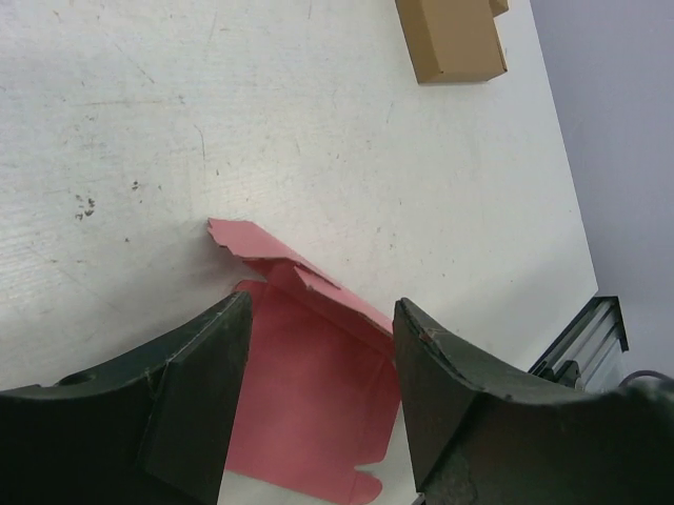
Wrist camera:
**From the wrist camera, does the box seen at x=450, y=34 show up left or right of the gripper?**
Right.

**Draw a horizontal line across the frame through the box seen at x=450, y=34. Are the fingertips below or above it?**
Below.

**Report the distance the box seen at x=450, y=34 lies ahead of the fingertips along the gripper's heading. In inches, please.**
12.5 inches.

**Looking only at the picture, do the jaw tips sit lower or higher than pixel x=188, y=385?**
Higher.

